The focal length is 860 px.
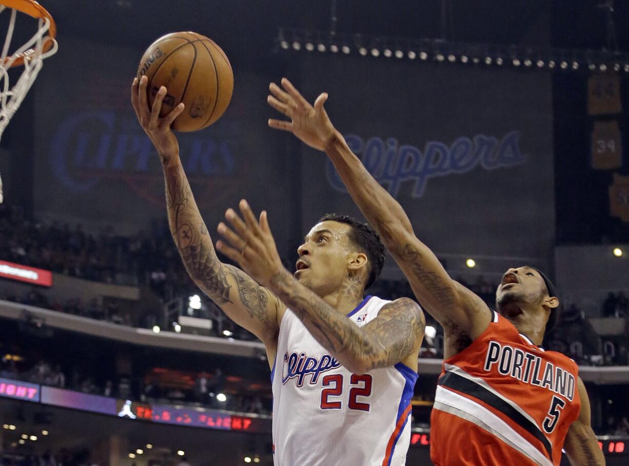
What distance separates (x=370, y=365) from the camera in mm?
2824

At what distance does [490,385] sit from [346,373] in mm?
960

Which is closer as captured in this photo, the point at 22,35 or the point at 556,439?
the point at 556,439

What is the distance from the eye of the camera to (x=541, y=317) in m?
4.37

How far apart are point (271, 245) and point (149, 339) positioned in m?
17.6

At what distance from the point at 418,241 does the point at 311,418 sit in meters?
0.95

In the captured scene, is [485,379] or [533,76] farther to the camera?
[533,76]

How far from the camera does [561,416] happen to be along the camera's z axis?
405cm

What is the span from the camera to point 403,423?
3250mm

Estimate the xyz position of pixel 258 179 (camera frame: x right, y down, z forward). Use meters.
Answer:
(-1.55, -1.50, 23.95)

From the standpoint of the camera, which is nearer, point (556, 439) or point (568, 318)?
point (556, 439)

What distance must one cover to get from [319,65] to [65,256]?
331 inches

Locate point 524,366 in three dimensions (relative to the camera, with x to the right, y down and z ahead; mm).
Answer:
(966, 611, 3959)

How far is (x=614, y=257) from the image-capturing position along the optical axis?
23.1 m

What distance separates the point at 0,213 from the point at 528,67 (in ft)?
44.5

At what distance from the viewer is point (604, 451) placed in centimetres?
1838

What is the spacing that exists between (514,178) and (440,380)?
20.4 metres

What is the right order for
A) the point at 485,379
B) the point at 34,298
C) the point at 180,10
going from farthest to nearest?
the point at 180,10, the point at 34,298, the point at 485,379

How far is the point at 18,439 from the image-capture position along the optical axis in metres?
18.8

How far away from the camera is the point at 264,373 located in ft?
70.7

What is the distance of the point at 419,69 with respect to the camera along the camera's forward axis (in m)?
23.7

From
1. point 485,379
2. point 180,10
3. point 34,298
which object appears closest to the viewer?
point 485,379

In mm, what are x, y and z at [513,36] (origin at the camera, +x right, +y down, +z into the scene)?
(5519, -5441, 23891)
